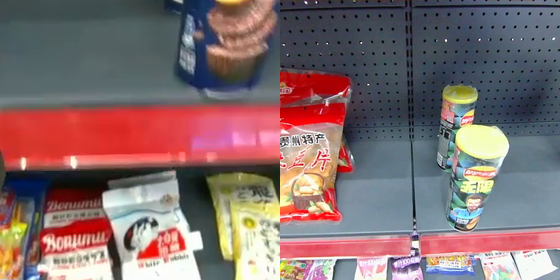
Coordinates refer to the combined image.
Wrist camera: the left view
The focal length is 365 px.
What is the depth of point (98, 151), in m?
0.265
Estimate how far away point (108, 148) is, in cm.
26.5
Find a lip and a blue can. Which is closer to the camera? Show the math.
Lip: pixel (125, 131), depth ≈ 26.1 cm
Blue can: pixel (231, 26), depth ≈ 22.5 cm
Compare the depths: 22.5 < 26.1
Answer: blue can
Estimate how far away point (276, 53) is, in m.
0.300
